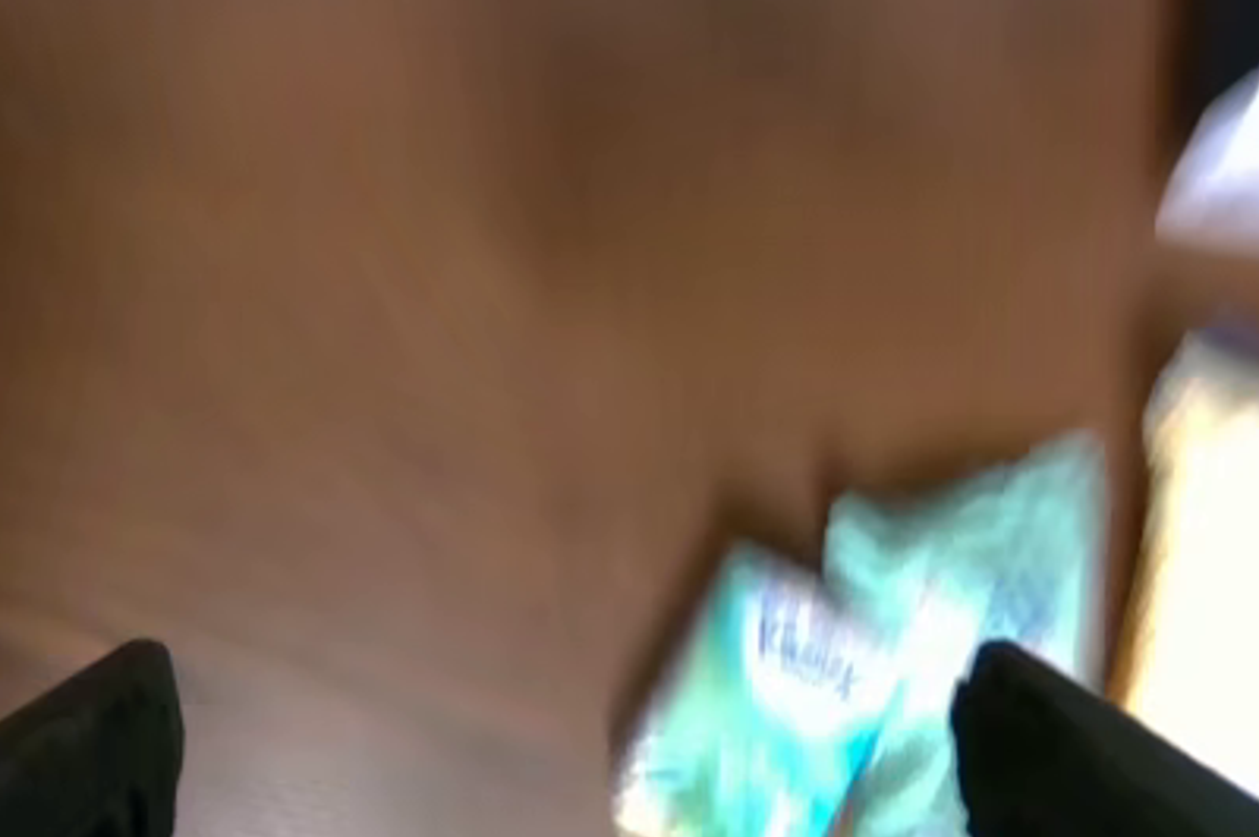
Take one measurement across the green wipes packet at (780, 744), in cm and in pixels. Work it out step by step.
Real size ≈ 5.1 cm
Endpoints: (664, 682), (850, 781)
Apparent size = √((850 − 664)² + (781 − 682)²) = 211 px
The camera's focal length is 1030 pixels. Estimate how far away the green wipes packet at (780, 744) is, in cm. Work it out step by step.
Distance = focal length × real size / apparent size = 1030 × 5.1 / 211 = 24.9 cm
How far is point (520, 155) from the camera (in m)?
0.30
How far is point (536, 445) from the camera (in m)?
0.29
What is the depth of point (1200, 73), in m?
0.30
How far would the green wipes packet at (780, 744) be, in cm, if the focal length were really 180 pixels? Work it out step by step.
Distance = focal length × real size / apparent size = 180 × 5.1 / 211 = 4.4 cm
